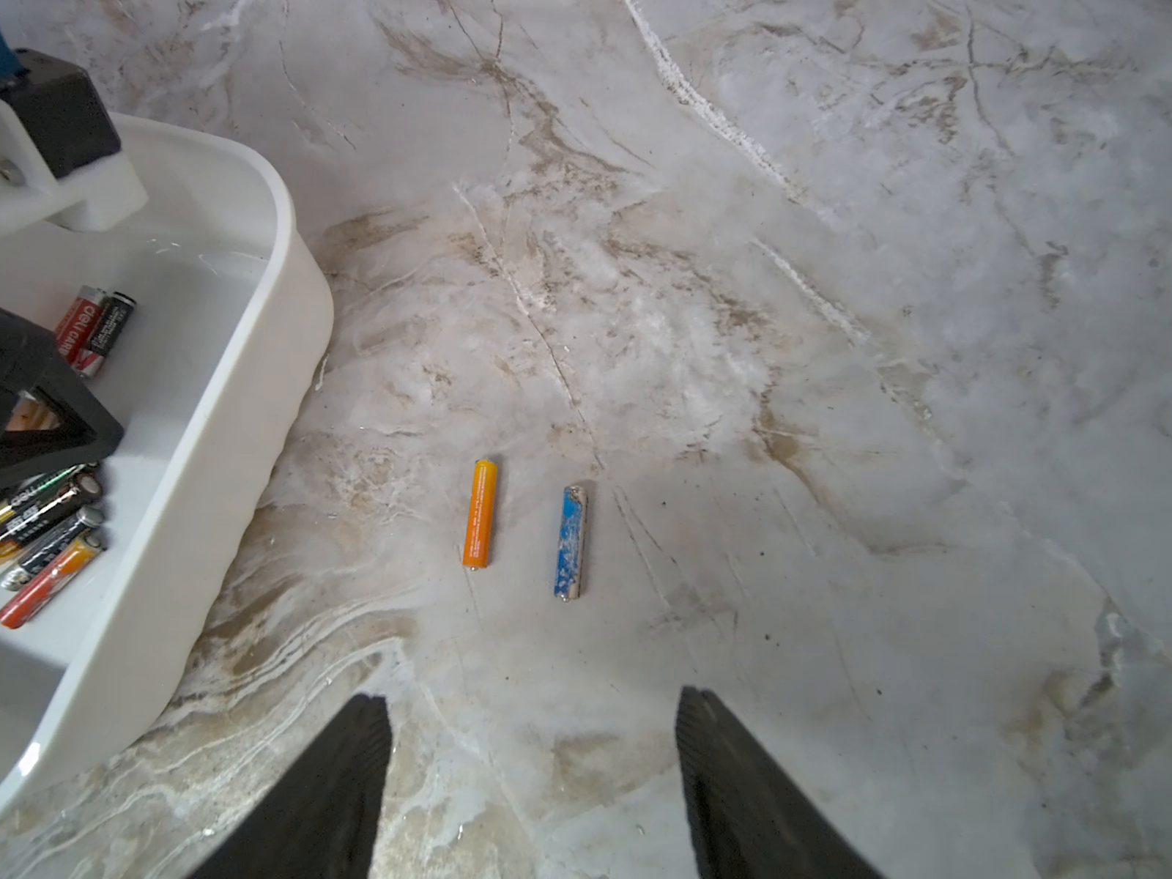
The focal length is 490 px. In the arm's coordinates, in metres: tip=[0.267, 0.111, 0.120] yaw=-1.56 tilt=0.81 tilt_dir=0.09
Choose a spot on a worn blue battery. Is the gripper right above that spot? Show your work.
Worn blue battery: pixel (576, 502)
Where the gripper would land: (560, 670)
Offset right in the image ≈ 0.009 m
Offset up in the image ≈ 0.061 m
Image right, in the arm's axes = (cos(yaw), sin(yaw)) = (cos(-1.56), sin(-1.56)) = (0.011, -1.000)
Image up, in the arm's axes = (-sin(yaw), cos(yaw)) = (1.000, 0.011)
Move = offset right × image right + offset up × image up = 0.009 × (0.011, -1.000) + 0.061 × (1.000, 0.011) = (0.061, -0.008) m
New position = tip + move = (0.267, 0.111) + (0.061, -0.008) = (0.328, 0.103) m
Length of the move = √(0.061² + (-0.008)²) = 0.062 m
Lined up (within 0.02 m)? 0.062 ≥ 0.02, so no
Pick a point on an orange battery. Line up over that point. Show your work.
Orange battery: pixel (483, 480)
Where the gripper would land: (560, 670)
Offset right in the image ≈ -0.031 m
Offset up in the image ≈ 0.070 m
Image right, in the arm's axes = (cos(yaw), sin(yaw)) = (cos(-1.56), sin(-1.56)) = (0.011, -1.000)
Image up, in the arm's axes = (-sin(yaw), cos(yaw)) = (1.000, 0.011)
Move = offset right × image right + offset up × image up = -0.031 × (0.011, -1.000) + 0.070 × (1.000, 0.011) = (0.070, 0.032) m
New position = tip + move = (0.267, 0.111) + (0.070, 0.032) = (0.337, 0.143) m
Length of the move = √(0.070² + 0.032²) = 0.077 m
Lined up before moving (within 0.02 m)? 0.077 ≥ 0.02, so no
